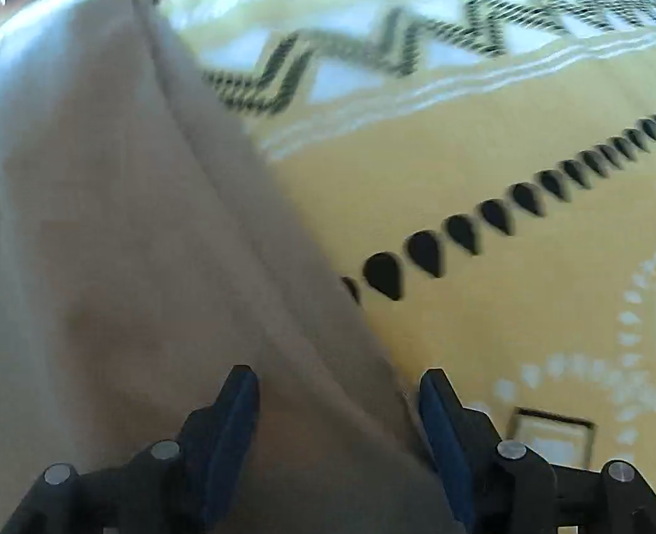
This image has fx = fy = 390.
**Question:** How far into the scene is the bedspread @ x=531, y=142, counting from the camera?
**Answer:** 15.6 centimetres.

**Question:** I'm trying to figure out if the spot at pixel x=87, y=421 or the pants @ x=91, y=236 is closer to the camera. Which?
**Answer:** The spot at pixel x=87, y=421.

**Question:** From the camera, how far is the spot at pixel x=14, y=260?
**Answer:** 13.7 centimetres.

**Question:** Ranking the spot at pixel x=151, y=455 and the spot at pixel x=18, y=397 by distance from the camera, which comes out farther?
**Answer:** The spot at pixel x=18, y=397.

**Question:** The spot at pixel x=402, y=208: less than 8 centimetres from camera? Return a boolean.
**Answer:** False

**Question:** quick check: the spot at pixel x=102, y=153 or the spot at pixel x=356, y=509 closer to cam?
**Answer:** The spot at pixel x=356, y=509.

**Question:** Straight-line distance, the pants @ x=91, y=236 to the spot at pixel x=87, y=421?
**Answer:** 7.5 centimetres.

